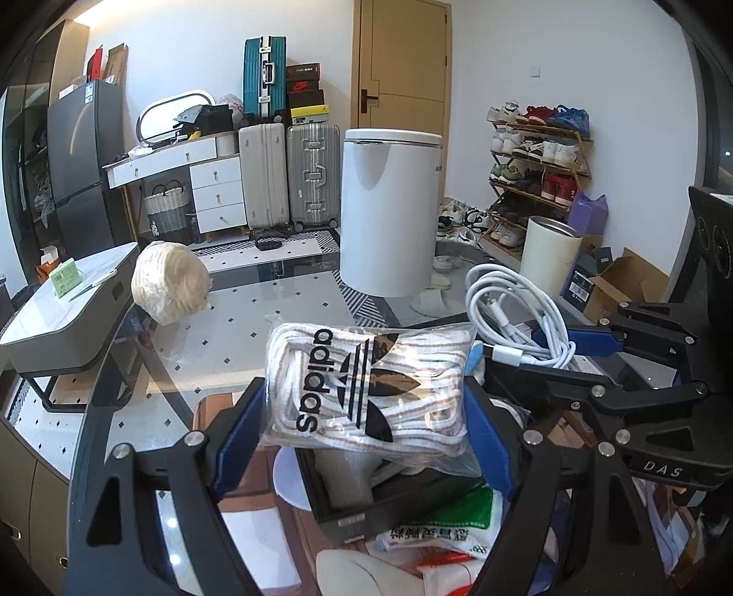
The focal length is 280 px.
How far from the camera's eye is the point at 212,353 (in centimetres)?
27.8

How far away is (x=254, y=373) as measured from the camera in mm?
257

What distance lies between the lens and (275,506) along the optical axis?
0.147m

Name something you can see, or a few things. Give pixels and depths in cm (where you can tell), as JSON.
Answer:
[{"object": "tall white bin", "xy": [389, 211], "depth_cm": 33.1}, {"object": "cream tumbler", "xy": [549, 257], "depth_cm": 31.0}, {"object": "glass table", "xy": [256, 321]}, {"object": "dark open box", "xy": [366, 499]}, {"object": "green-and-white packet", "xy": [458, 513], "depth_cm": 13.6}]

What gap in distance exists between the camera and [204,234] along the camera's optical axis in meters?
1.708

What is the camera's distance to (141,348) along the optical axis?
27.3 centimetres

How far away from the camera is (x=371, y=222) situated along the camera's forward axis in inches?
13.53

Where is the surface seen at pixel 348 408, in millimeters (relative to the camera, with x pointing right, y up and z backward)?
(-6, -37, -95)

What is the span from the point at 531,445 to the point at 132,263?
117.2 cm

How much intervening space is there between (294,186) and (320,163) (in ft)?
0.748

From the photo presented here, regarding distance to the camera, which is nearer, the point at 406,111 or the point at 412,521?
the point at 412,521

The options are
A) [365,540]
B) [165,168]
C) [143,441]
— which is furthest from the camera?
[165,168]

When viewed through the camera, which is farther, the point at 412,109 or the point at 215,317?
the point at 412,109

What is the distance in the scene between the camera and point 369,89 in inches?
72.91

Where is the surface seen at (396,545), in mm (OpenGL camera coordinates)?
(19, -149, -126)

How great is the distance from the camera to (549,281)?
328mm

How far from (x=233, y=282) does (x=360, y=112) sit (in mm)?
2212

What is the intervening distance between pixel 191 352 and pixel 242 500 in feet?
0.625
